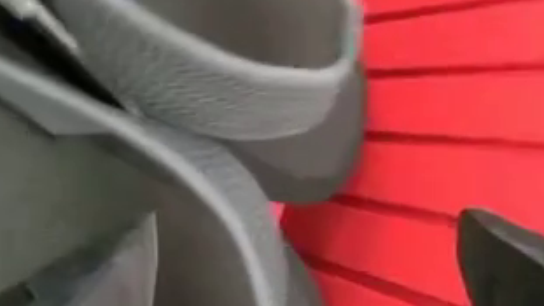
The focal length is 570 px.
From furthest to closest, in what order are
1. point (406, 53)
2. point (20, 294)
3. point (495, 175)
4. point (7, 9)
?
point (406, 53) > point (495, 175) > point (7, 9) > point (20, 294)

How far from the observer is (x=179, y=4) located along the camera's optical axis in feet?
0.485

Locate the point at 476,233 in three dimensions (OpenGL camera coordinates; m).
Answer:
(0.035, -0.014, -0.100)

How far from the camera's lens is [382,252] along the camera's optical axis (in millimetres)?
244

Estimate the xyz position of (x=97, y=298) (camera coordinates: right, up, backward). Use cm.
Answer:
(-2.3, -1.9, -7.4)

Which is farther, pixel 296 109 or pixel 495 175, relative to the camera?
pixel 495 175

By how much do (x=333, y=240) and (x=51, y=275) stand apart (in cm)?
20.0

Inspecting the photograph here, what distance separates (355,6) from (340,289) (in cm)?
14.4

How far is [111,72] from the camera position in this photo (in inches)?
4.42

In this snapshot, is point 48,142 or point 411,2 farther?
point 411,2

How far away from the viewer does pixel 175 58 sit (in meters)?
0.109

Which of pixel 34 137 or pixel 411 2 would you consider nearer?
pixel 34 137

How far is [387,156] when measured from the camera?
0.258 meters

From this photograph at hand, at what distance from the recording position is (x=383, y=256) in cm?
24.2

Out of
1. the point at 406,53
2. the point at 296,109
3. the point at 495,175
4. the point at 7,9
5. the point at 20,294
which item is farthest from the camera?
the point at 406,53

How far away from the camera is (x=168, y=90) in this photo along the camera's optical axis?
11.5 centimetres

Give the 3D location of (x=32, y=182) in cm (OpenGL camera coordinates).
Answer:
(-5.2, -0.6, -12.0)

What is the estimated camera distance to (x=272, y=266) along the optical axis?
137mm

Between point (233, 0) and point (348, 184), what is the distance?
0.457 ft

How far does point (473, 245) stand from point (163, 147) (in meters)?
0.065

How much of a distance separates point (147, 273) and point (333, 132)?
0.123 m

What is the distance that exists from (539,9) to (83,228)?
0.193m

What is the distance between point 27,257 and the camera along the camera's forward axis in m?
0.122
